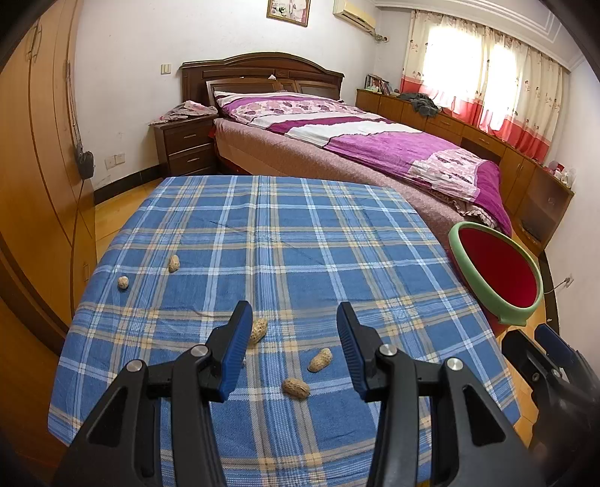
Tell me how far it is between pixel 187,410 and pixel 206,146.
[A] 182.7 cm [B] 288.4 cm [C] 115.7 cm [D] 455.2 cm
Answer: A
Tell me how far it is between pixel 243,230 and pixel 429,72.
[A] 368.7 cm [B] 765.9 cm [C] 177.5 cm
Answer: A
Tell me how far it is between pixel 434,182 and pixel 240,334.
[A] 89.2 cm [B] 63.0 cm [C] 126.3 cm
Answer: A
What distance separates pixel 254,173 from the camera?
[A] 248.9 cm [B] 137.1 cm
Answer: B
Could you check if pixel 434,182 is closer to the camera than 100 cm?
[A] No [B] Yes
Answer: B
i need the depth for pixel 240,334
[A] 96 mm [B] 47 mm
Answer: A
